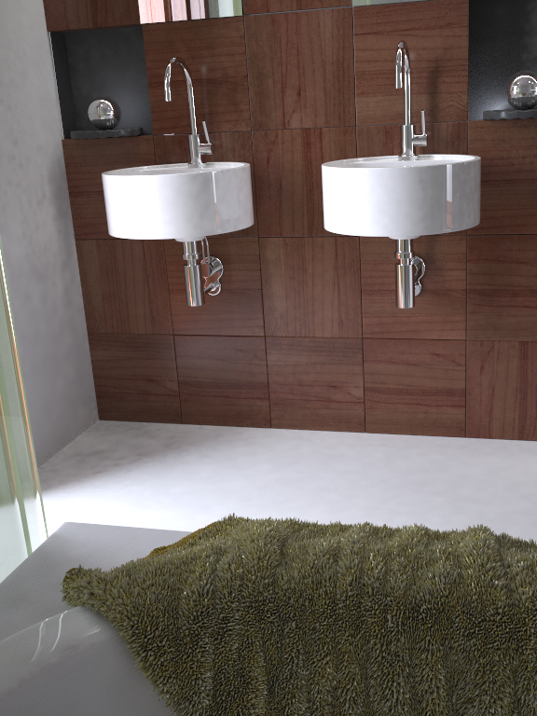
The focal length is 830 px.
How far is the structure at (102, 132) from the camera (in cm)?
257.1
